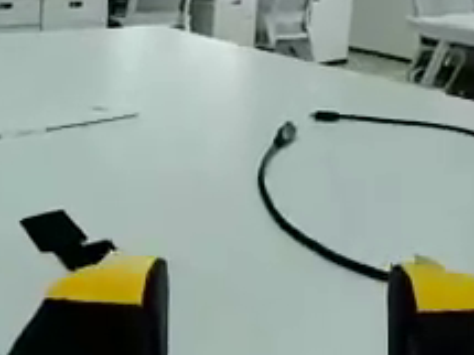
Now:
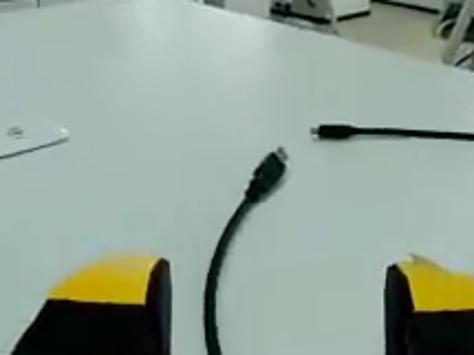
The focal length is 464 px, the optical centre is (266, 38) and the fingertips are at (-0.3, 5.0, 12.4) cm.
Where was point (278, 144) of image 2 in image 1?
[286, 120]
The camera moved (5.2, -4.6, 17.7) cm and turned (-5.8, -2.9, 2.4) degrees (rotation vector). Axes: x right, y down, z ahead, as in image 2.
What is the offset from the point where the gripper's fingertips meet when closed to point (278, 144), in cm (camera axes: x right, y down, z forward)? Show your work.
In image 1: (286, 120)
Lens distortion: small
With the camera's turn undone = (286, 120) rotated by (5.8, 2.9, -2.4) degrees = (312, 71)
Disparity in y = 71 - 144 = -73 px
Pixels from centre = 71 - 38 = 33 px
Depth = (focal length × move down - pixels from centre × move ahead) / disparity = (464 × (-4.6) - 33 × 17.7) / (-73) = (-2134.4 - 584.1) / (-73) = -2718.5 / (-73) = 37.2 cm
Right of the camera = (x - centre x) × depth / focal length = (278 - 266) × 37.2 / 464 = 1.0 cm
Down from the camera = (y - centre y) × depth / focal length = (144 - 38) × 37.2 / 464 = 8.5 cm
Offset = (right, down, depth) - fingertips = (1.0, 8.5, 37.2) - (-0.3, 5.0, 12.4) = (1.3, 3.5, 24.8) cm
Is that point where the fingertips would close? no
